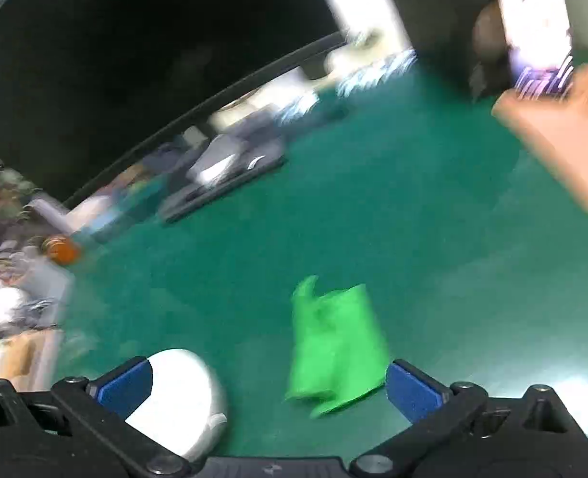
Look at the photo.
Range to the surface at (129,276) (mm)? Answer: About 579 mm.
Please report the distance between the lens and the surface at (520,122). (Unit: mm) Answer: About 399 mm.
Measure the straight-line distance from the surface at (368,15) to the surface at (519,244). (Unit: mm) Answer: About 488 mm.
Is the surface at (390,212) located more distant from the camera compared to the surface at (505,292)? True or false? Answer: True.
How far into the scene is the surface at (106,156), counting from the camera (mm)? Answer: About 466 mm.
